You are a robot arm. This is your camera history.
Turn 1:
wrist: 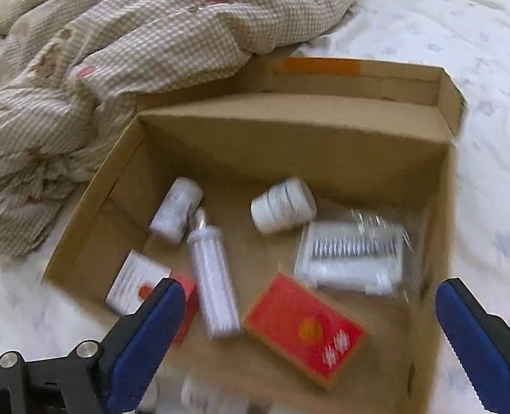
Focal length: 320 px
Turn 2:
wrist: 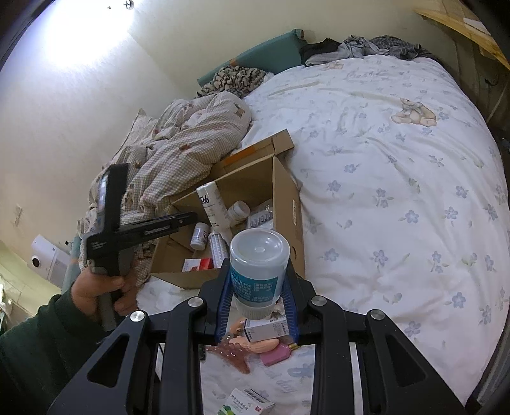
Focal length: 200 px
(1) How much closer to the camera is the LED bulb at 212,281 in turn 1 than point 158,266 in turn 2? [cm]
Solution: 10.4 centimeters
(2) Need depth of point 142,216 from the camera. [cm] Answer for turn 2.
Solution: 45.6 centimeters
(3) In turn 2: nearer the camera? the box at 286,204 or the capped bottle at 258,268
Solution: The capped bottle
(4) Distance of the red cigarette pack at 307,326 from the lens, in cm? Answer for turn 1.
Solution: 22.2 centimeters
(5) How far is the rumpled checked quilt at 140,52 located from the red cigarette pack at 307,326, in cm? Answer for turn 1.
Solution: 29.1 centimeters
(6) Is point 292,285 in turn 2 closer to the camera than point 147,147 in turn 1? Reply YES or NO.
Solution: YES
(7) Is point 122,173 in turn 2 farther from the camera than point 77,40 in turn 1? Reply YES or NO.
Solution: NO
